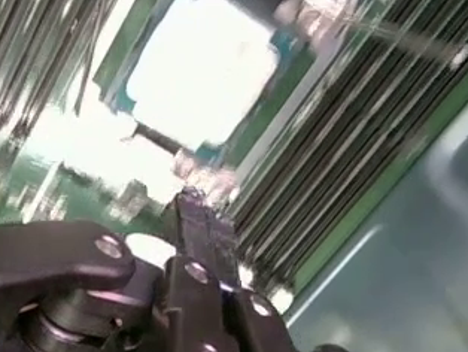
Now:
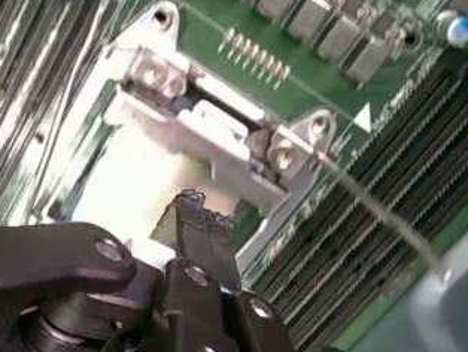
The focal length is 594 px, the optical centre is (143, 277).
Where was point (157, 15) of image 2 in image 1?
out of view
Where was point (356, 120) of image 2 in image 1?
out of view
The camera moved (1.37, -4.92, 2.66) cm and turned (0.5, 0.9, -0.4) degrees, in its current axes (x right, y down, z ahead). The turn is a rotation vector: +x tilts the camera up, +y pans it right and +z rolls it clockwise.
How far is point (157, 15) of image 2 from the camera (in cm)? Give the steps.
In image 1: out of view, so can't triangulate
Estimated depth ~ 16.2 cm
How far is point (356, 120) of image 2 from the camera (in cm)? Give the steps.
In image 1: out of view, so can't triangulate
Estimated depth ~ 17.4 cm
